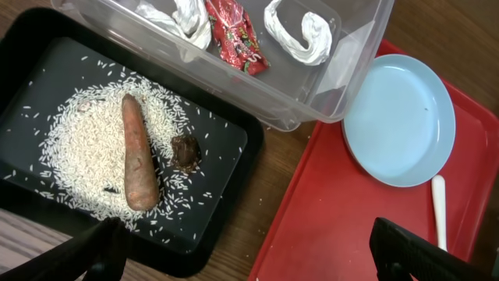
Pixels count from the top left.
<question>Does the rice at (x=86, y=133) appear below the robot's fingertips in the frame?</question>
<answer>No.</answer>
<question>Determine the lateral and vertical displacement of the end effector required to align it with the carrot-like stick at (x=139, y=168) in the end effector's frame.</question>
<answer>The gripper should go 11 cm left and 7 cm down.</answer>
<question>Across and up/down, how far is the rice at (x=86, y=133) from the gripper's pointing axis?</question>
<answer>The sideways and vertical offset from the gripper's axis to the rice at (x=86, y=133) is 18 cm left and 4 cm down.</answer>
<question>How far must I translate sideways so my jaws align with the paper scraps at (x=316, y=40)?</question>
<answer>Looks like 8 cm right.</answer>
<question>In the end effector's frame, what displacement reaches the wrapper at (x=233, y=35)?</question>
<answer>Using the gripper's own axes, the move from the fingertips to the wrapper at (x=233, y=35) is 2 cm left, 5 cm up and 26 cm forward.</answer>
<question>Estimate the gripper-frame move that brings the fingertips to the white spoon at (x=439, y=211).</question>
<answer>In gripper coordinates, the offset from the fingertips to the white spoon at (x=439, y=211) is 28 cm right, 18 cm down and 21 cm forward.</answer>
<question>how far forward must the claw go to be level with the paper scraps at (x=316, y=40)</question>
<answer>27 cm ahead.</answer>
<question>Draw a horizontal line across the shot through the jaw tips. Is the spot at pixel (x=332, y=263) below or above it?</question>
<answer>In the shot, the spot at pixel (x=332, y=263) is below the jaw tips.</answer>
